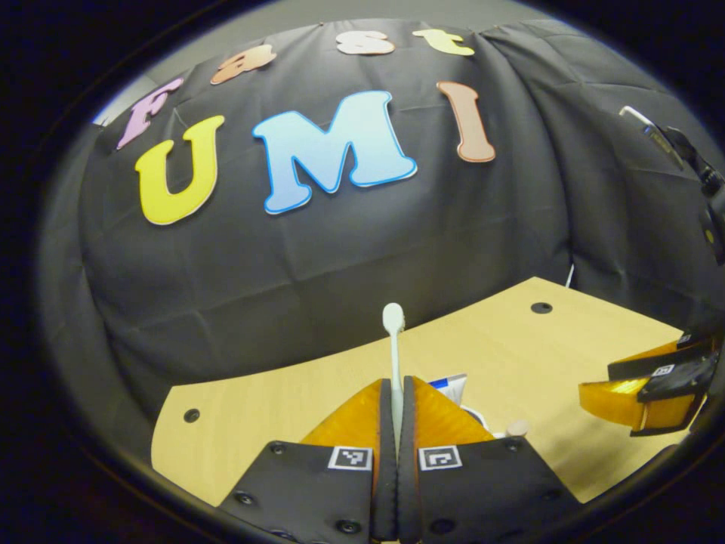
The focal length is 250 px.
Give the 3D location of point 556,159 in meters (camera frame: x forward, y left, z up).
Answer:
(0.638, -0.754, 0.542)

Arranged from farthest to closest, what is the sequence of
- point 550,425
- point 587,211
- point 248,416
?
point 587,211, point 248,416, point 550,425

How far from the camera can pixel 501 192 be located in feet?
2.277

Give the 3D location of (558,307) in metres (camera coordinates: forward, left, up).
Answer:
(0.437, -0.469, -0.096)

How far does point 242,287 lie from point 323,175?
1.376 feet

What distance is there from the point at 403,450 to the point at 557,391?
35.7 cm

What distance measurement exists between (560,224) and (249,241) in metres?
1.146

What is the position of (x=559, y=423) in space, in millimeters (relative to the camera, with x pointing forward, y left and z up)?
(179, -258, -236)

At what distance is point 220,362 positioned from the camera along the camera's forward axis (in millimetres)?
649

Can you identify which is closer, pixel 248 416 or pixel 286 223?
pixel 248 416

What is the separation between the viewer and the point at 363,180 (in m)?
0.636

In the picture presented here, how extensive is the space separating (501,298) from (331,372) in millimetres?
485

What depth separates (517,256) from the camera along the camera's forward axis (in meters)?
0.754

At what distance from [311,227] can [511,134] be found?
0.830 metres

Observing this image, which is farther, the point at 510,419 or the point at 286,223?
the point at 286,223

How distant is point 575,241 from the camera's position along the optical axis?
697 millimetres

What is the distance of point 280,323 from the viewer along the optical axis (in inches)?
26.28

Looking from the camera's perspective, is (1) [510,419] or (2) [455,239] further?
(2) [455,239]

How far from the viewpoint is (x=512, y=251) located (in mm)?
744

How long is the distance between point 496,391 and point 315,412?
319 mm

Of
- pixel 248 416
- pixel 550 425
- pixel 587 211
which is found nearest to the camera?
pixel 550 425

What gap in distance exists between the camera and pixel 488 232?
71.4 cm

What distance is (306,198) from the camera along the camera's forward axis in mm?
631
